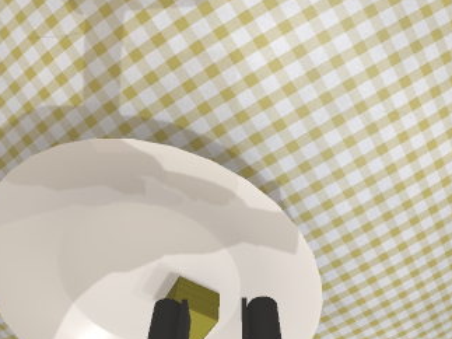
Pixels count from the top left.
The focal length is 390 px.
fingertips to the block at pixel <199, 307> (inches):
2
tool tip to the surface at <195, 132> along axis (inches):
2
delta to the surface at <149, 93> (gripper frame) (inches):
left: 1 / up: 2 / forward: 2
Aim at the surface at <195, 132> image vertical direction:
up
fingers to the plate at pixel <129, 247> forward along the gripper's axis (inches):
2
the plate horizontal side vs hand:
left
